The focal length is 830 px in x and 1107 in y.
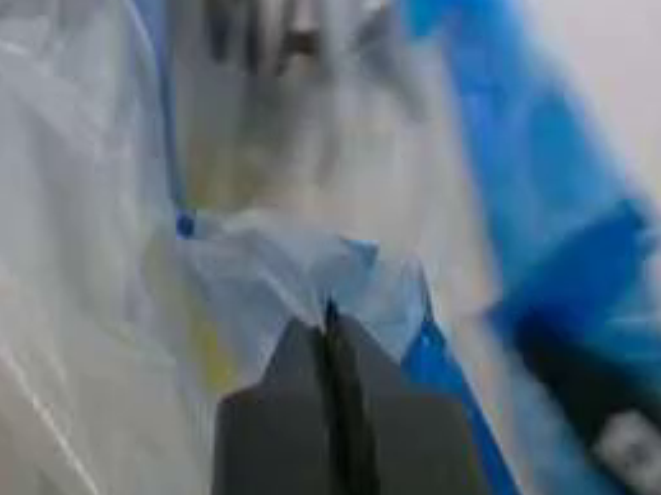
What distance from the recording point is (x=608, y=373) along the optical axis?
0.756 ft

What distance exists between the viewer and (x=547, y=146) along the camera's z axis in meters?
0.247

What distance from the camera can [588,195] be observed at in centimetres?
23.9

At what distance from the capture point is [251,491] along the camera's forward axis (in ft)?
0.337

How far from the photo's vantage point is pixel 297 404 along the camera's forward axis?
0.391ft

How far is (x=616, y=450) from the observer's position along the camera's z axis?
0.712 ft

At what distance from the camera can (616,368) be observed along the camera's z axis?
0.231 m

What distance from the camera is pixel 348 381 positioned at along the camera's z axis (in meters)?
0.124
